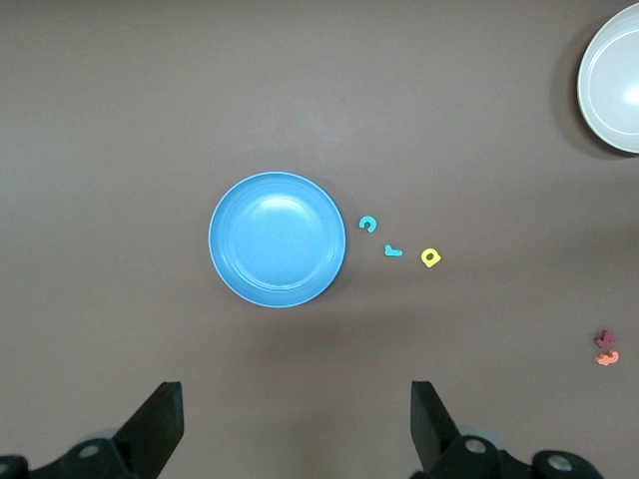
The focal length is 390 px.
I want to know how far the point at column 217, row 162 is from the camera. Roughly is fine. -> 569 mm
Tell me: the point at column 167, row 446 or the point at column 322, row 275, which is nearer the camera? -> the point at column 167, row 446
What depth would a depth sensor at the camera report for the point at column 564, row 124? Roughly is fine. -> 547 mm
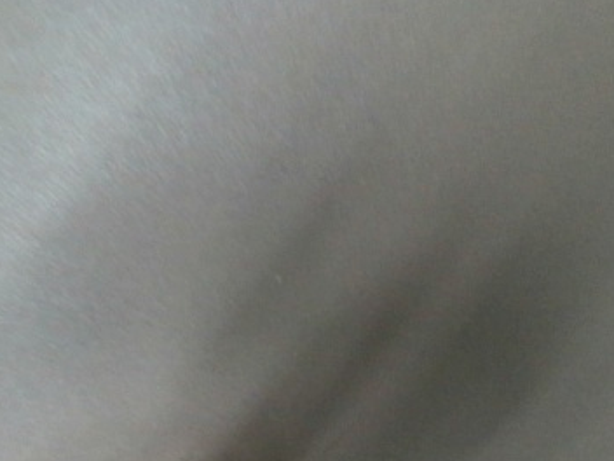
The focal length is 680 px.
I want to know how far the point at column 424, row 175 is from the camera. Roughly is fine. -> 155 mm
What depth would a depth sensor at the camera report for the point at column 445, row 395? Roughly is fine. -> 157 mm
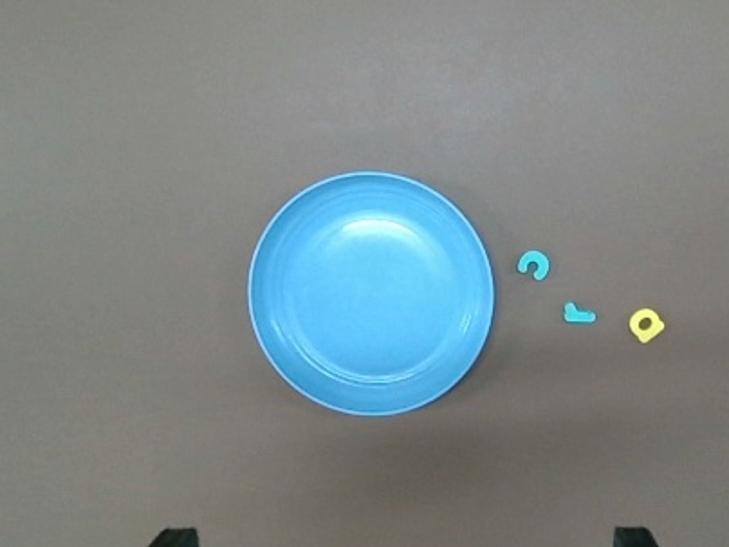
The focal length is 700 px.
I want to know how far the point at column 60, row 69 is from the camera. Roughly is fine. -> 612 mm
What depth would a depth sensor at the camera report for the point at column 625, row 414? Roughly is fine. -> 568 mm
